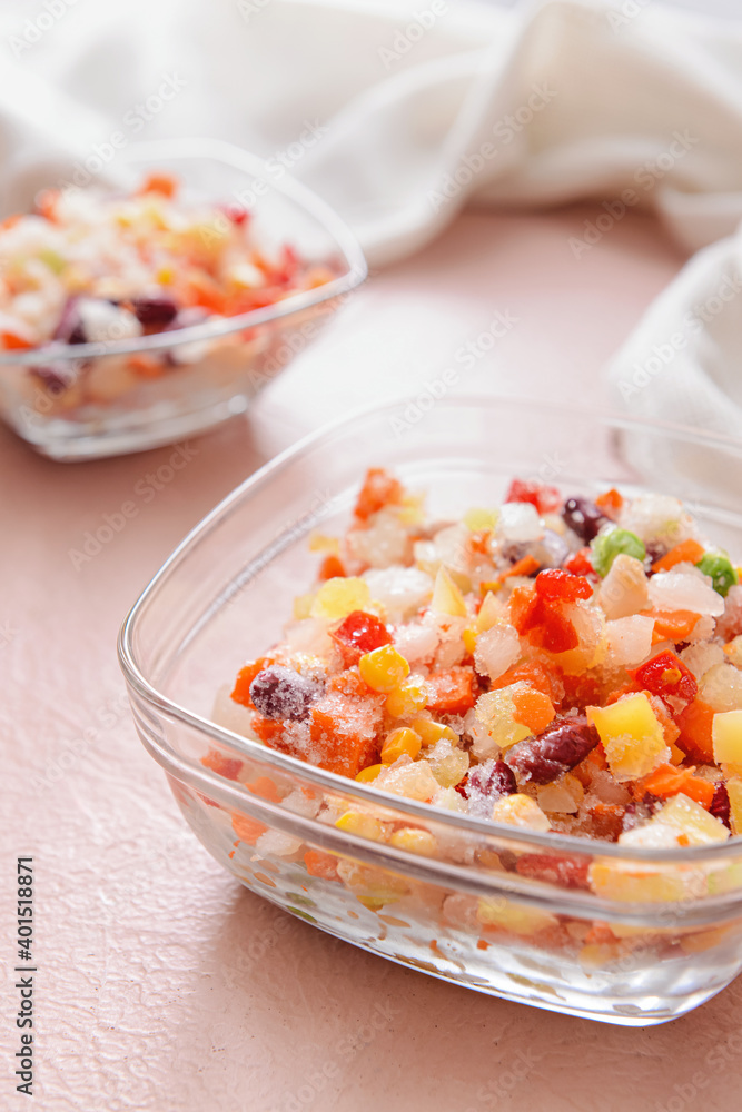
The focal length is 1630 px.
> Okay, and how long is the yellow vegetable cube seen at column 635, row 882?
approx. 1.4 centimetres
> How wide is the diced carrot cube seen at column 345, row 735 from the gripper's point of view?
approx. 1.2 centimetres
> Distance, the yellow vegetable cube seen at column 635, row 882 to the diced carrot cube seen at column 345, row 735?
approx. 5.7 centimetres
